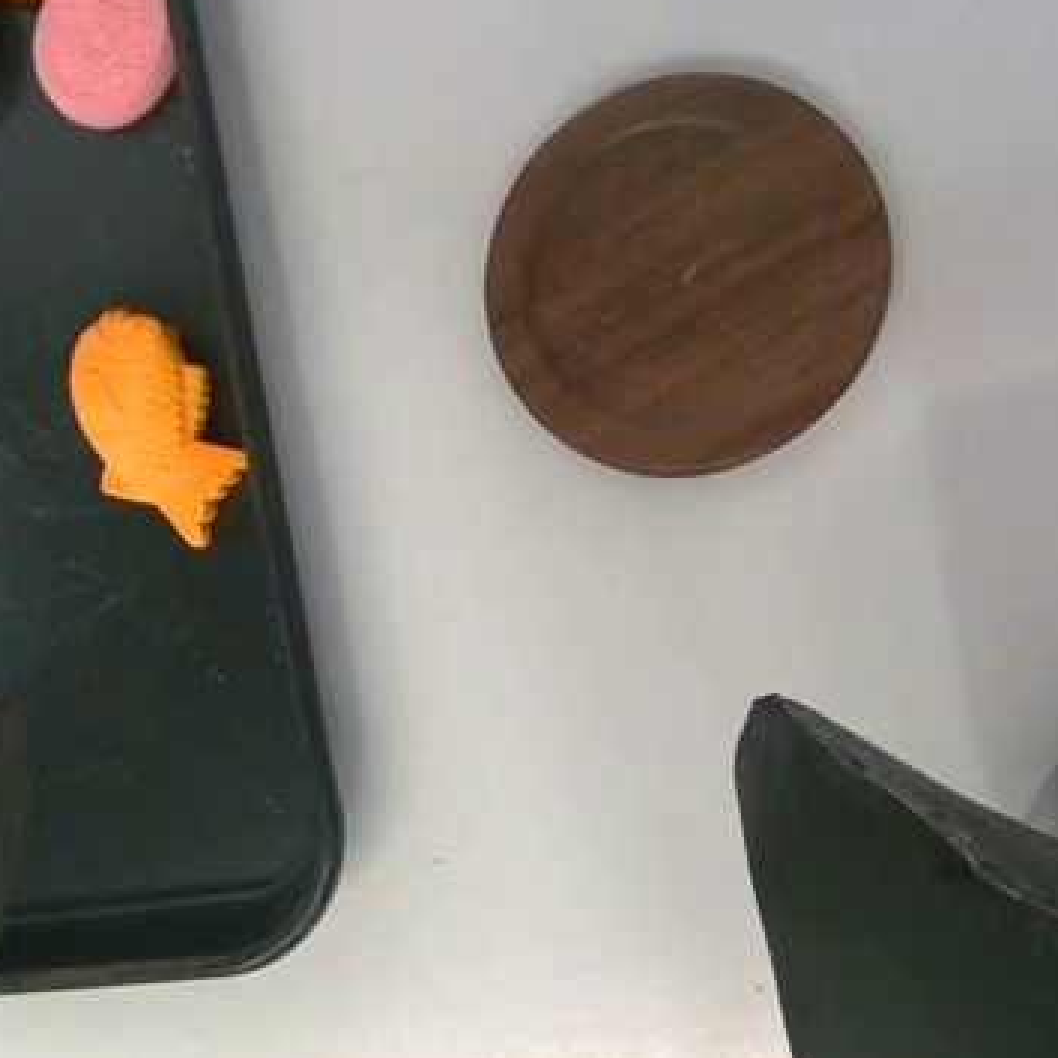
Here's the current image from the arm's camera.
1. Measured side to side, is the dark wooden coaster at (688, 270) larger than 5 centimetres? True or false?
true
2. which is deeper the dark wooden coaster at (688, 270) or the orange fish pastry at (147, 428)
orange fish pastry
